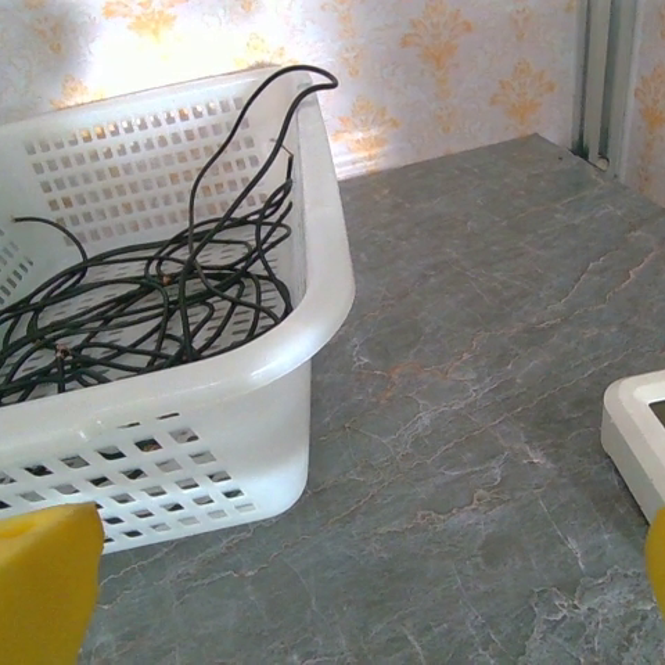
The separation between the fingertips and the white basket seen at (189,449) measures 7 centimetres.
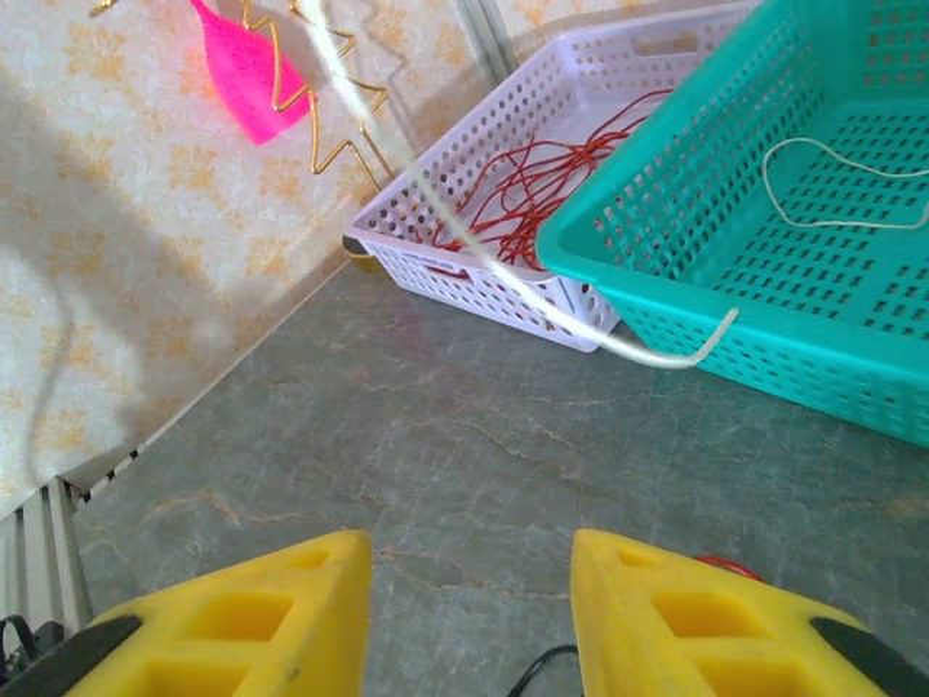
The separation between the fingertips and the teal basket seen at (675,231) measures 33 centimetres.
